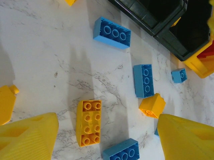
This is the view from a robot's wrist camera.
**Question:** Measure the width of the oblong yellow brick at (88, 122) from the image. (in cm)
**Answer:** 3.6 cm

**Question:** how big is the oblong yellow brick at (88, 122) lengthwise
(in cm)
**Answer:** 6.1 cm

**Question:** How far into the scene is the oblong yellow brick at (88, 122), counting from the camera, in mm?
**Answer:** 184 mm

